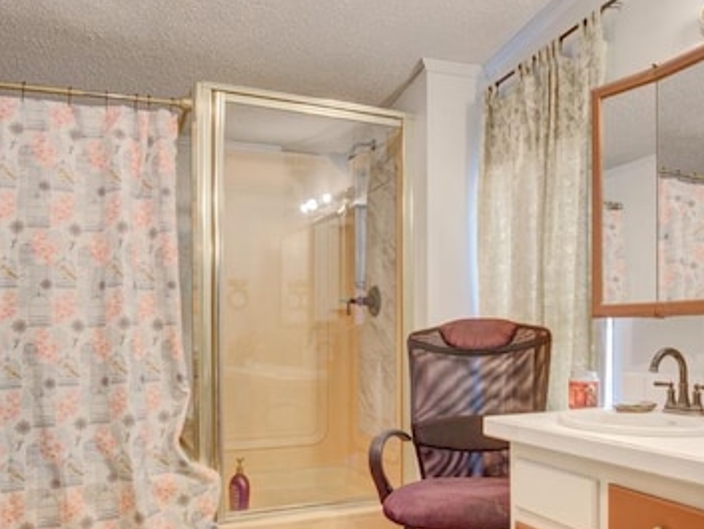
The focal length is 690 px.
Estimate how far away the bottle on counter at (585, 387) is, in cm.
235.5
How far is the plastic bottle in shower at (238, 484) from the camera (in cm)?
327.8
